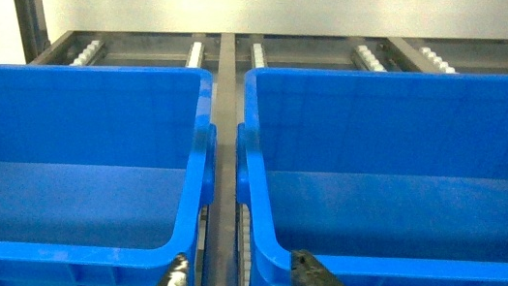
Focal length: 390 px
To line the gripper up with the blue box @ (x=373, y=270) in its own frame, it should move 95 mm to the right and 102 mm down.
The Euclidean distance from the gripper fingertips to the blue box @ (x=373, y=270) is 173 mm.
